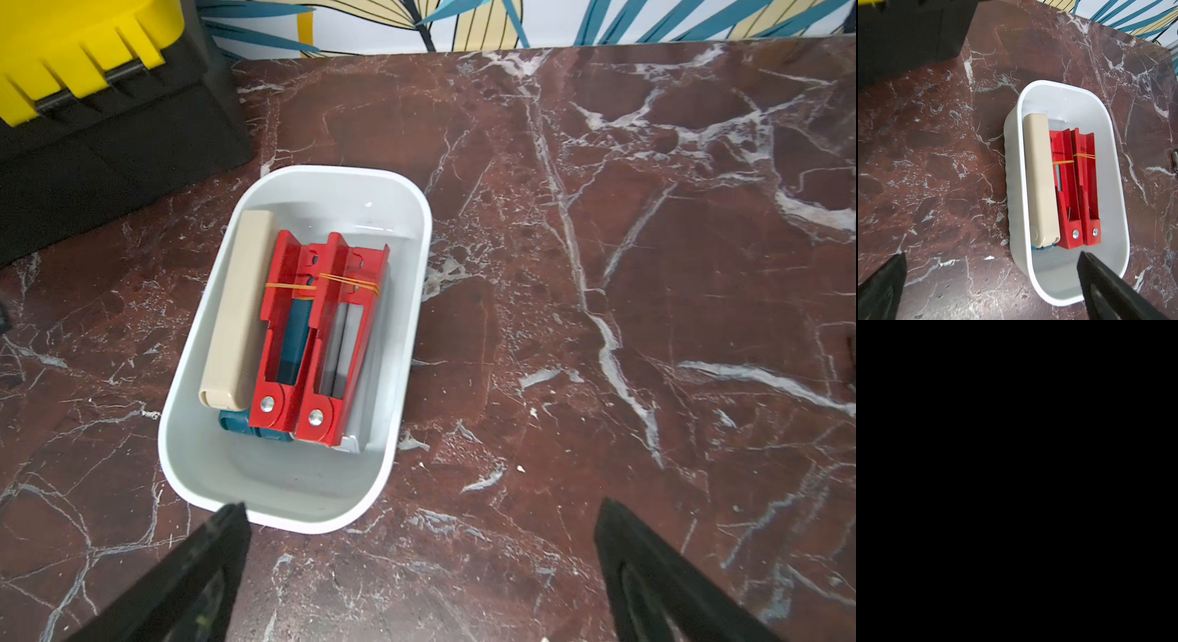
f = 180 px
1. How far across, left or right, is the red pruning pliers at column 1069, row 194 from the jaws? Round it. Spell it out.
four inches to the right
